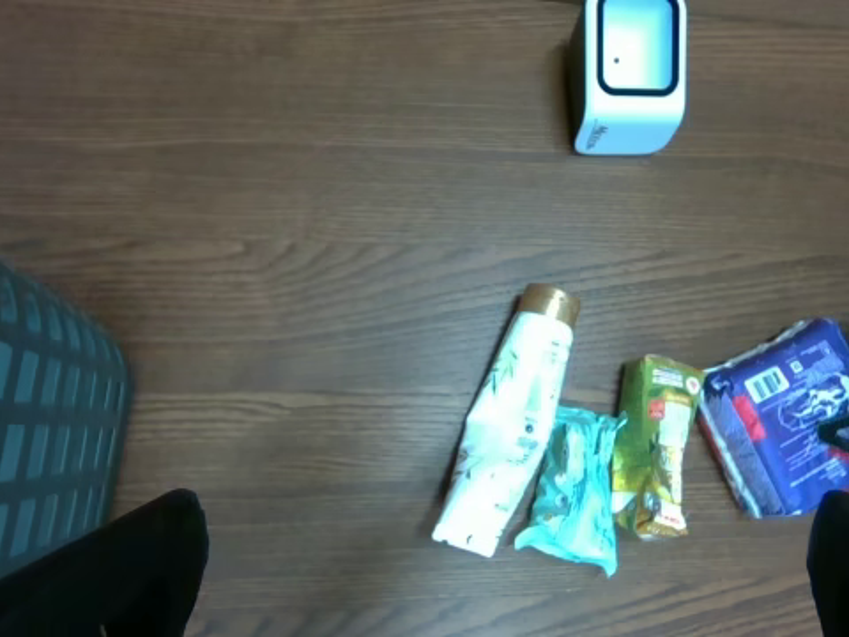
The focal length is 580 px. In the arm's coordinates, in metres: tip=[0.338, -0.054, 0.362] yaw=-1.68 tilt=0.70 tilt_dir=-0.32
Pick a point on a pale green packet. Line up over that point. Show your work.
Pale green packet: at (572, 533)
Spot straight below the gripper: (412, 466)
Gap right in the picture ≈ 0.118 m
Gap up in the picture ≈ -0.046 m
Picture right, in the arm's axes = (cos(yaw), sin(yaw)) = (cos(-1.68), sin(-1.68)) = (-0.109, -0.994)
Picture up, in the arm's axes = (-sin(yaw), cos(yaw)) = (0.994, -0.109)
Move = gap right × picture right + gap up × picture up = 0.118 × (-0.109, -0.994) + (-0.046) × (0.994, -0.109) = (-0.059, -0.112) m
New position = tip + move = (0.338, -0.054) + (-0.059, -0.112) = (0.279, -0.166) m
Distance to move = √((-0.059)² + (-0.112)²) = 0.127 m
Lined up before moving (within 0.02 m)? 0.127 ≥ 0.02, so no
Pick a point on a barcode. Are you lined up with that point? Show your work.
Barcode: at (768, 383)
Spot straight below the gripper: (412, 466)
Gap right in the picture ≈ 0.273 m
Gap up in the picture ≈ 0.066 m
Picture right, in the arm's axes = (cos(yaw), sin(yaw)) = (cos(-1.68), sin(-1.68)) = (-0.109, -0.994)
Picture up, in the arm's axes = (-sin(yaw), cos(yaw)) = (0.994, -0.109)
Move = gap right × picture right + gap up × picture up = 0.273 × (-0.109, -0.994) + 0.066 × (0.994, -0.109) = (0.036, -0.279) m
New position = tip + move = (0.338, -0.054) + (0.036, -0.279) = (0.374, -0.333) m
Distance to move = √(0.036² + (-0.279)²) = 0.281 m
Lined up (within 0.02 m)? 0.281 ≥ 0.02, so no
